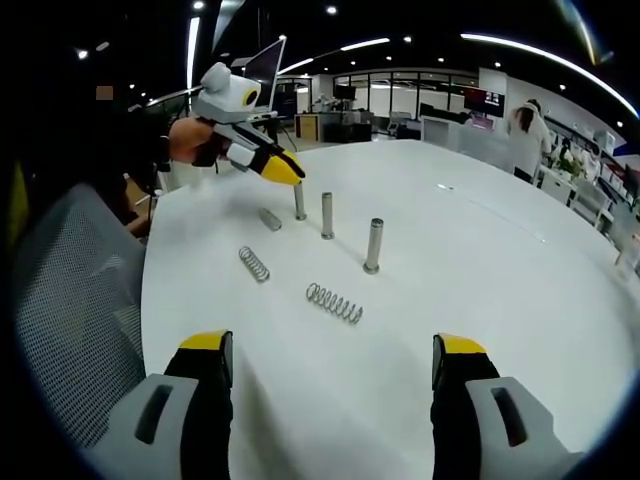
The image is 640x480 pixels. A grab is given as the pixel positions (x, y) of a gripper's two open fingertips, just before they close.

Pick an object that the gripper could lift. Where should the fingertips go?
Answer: [[354, 252], [391, 244]]

